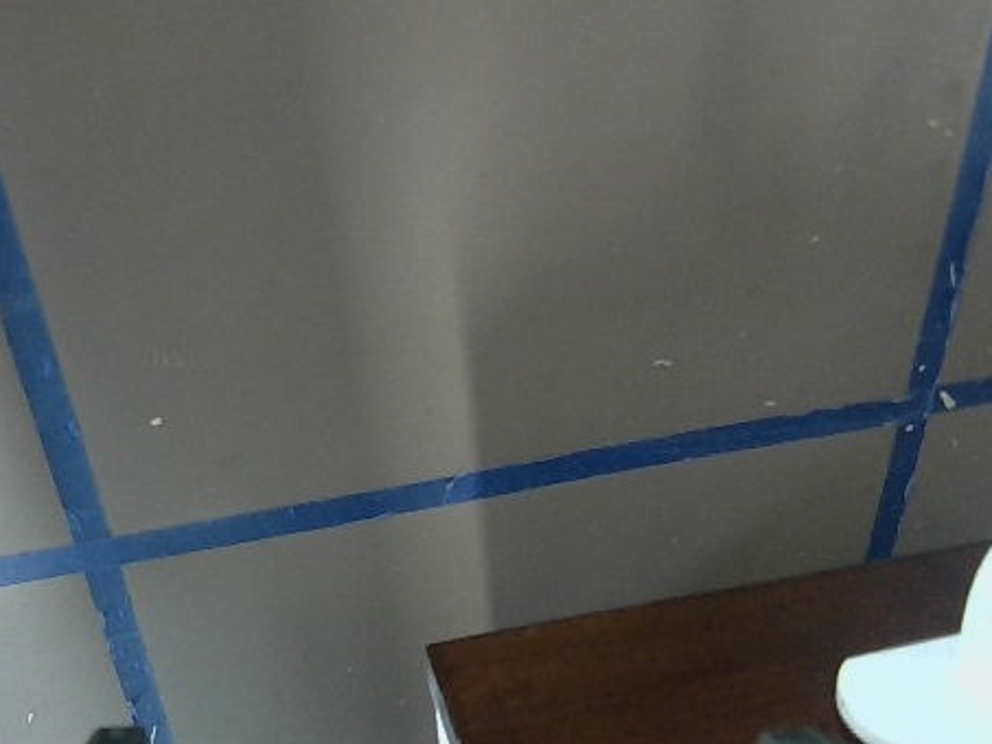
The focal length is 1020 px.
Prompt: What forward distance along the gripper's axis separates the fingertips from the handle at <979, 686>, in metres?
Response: 0.017 metres

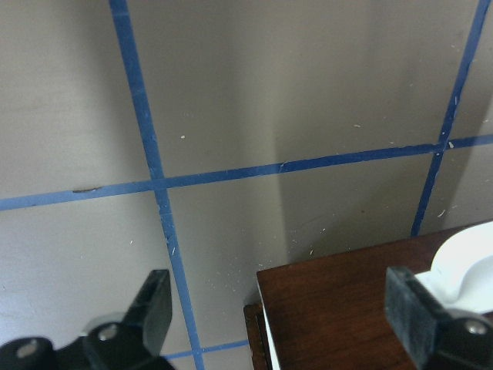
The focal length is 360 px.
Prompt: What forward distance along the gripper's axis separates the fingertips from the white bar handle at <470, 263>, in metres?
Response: 0.044 metres

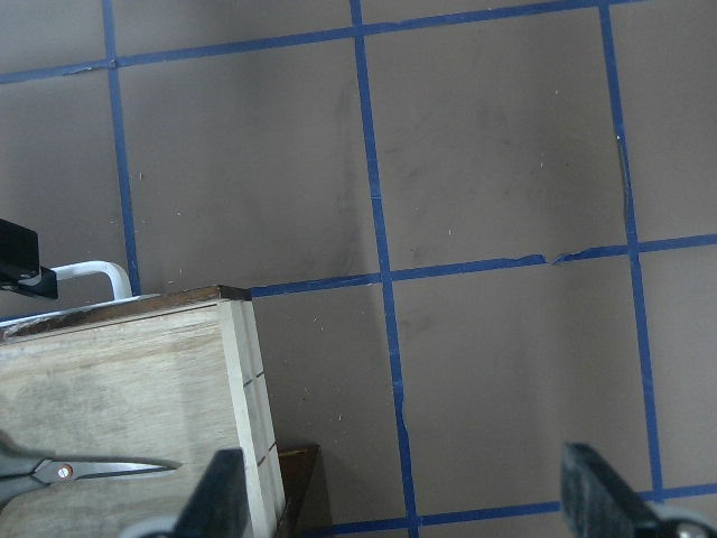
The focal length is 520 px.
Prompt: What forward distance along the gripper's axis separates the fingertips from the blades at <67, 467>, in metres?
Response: 0.197 metres

